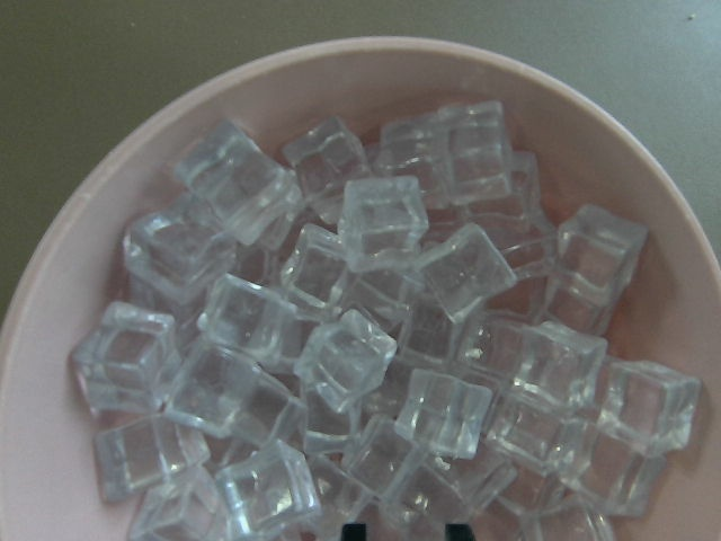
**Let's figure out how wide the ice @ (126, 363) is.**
Approx. 3.0cm

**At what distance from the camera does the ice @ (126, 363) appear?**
Approx. 14.6cm

